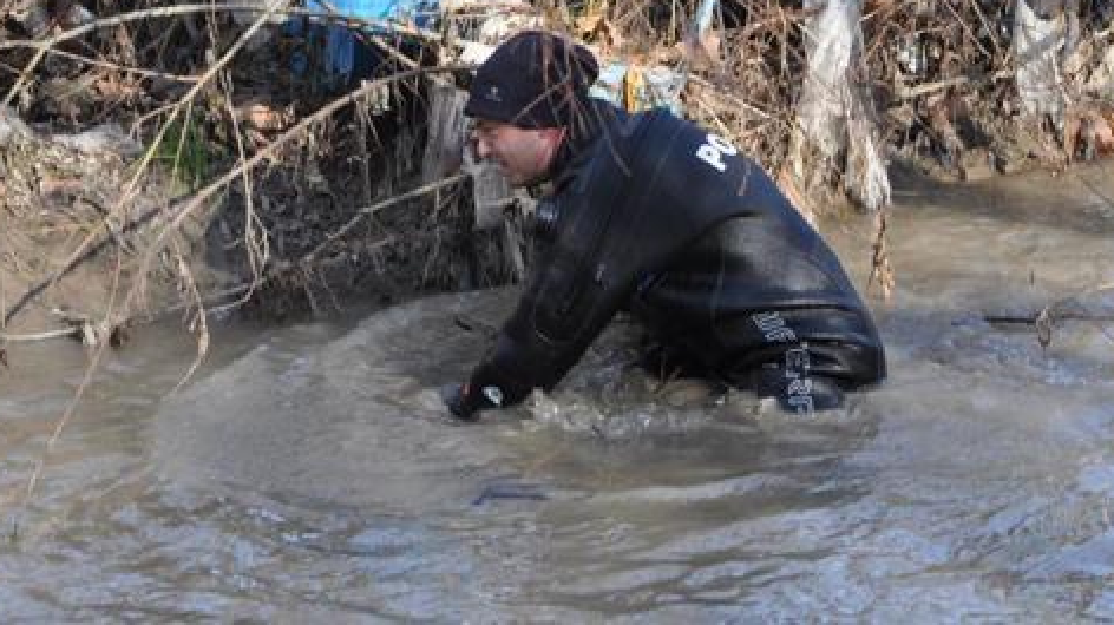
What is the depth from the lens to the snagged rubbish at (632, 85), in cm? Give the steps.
Edges: (594, 84), (683, 91)
True span parallel to the image plane ~ 29.9 cm
Span in the image = sqrt((683 - 594)**2 + (91 - 84)**2) = 89 px
Focal length ~ 2090 px
Depth = focal length * true span / span in the image = 2090 * 29.9 / 89 = 702.1 cm
